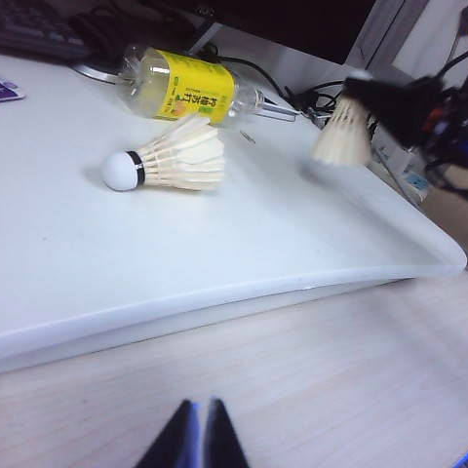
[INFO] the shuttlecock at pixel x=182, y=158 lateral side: Left.
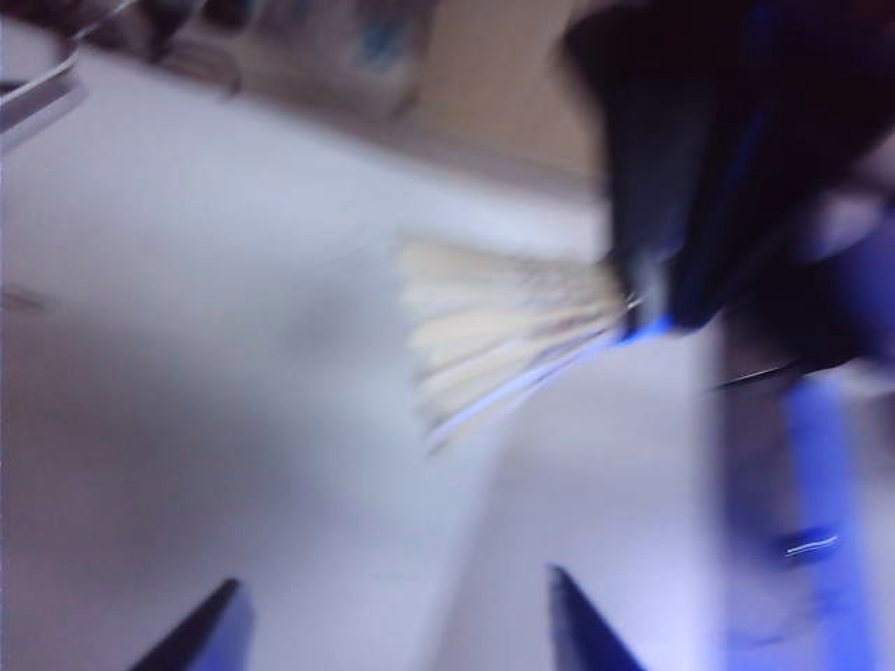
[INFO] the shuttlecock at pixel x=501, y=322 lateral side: Right.
